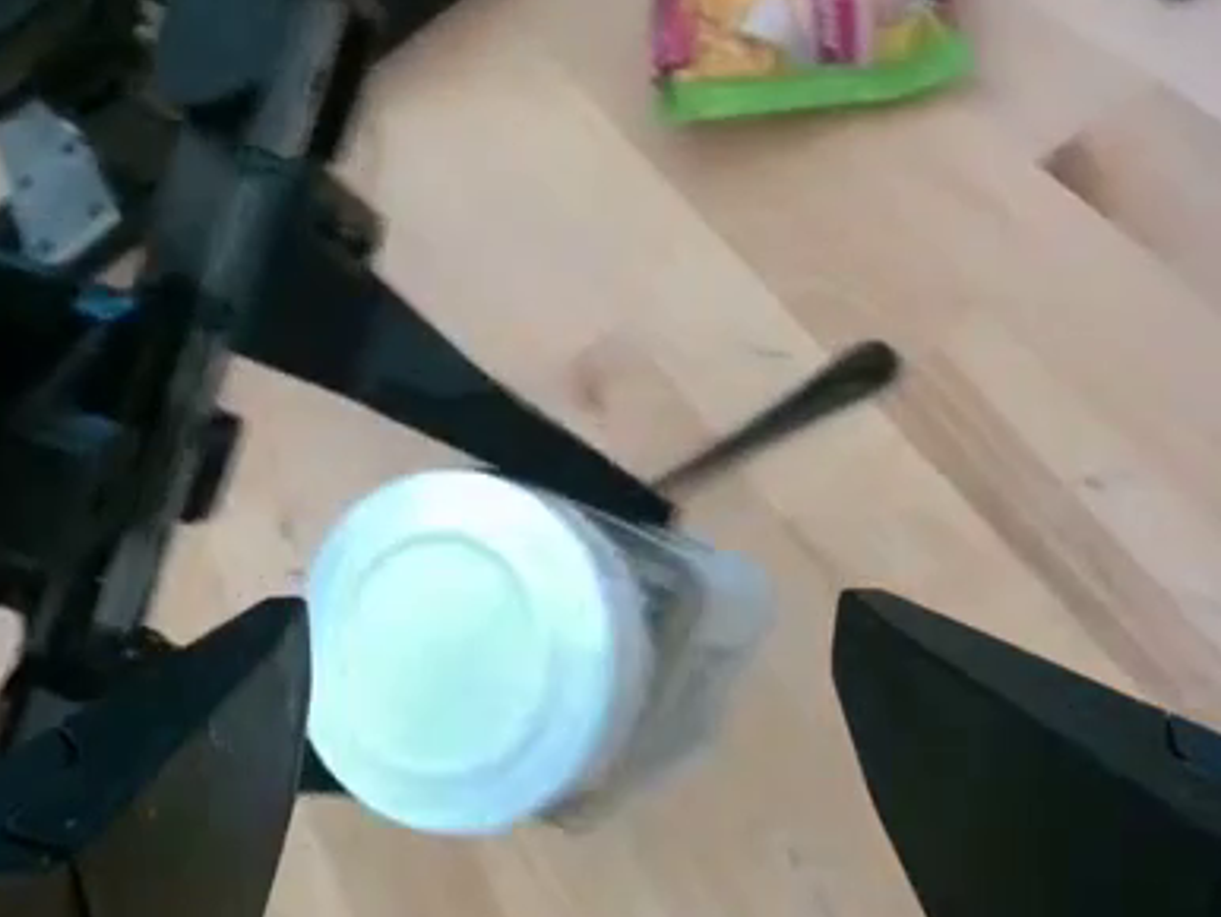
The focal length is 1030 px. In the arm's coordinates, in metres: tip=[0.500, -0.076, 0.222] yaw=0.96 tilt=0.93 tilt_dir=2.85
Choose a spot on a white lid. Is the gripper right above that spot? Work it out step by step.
White lid: pixel (463, 643)
Going straight down, the gripper lands at: (588, 647)
Offset right in the image ≈ -0.015 m
Offset up in the image ≈ 0.003 m
Image right, in the arm's axes = (cos(yaw), sin(yaw)) = (cos(0.96), sin(0.96)) = (0.574, 0.819)
Image up, in the arm's axes = (-sin(yaw), cos(yaw)) = (-0.819, 0.574)
Move = offset right × image right + offset up × image up = -0.015 × (0.574, 0.819) + 0.003 × (-0.819, 0.574) = (-0.011, -0.011) m
Goal = tip + move = (0.500, -0.076) + (-0.011, -0.011) = (0.489, -0.087) m
Length of the move = √((-0.011)² + (-0.011)²) = 0.016 m
Lined up (within 0.02 m)? 0.016 < 0.02, so yes
